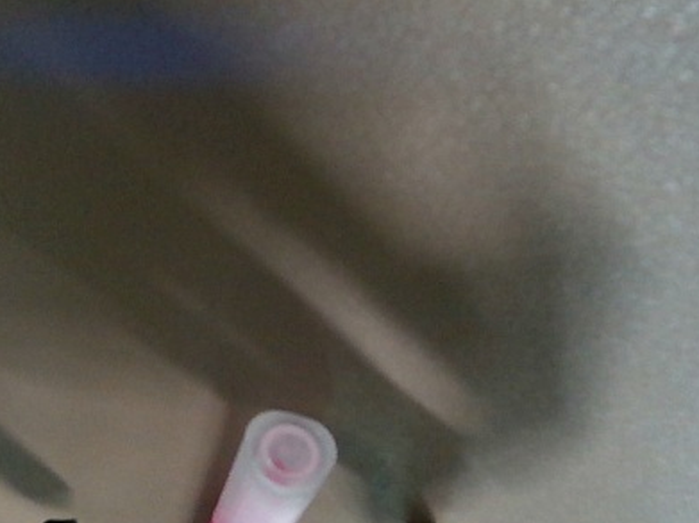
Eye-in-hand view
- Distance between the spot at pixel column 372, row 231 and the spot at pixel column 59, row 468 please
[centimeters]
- Straight line: 9.1 cm.
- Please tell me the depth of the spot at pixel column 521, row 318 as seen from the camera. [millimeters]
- It's about 92 mm away.
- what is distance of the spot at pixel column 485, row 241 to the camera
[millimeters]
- Around 83 mm.
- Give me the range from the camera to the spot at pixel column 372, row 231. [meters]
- I'd estimate 0.083 m.
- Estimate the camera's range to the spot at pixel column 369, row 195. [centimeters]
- 7.8 cm from the camera.
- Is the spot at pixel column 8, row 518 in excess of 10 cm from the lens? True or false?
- True
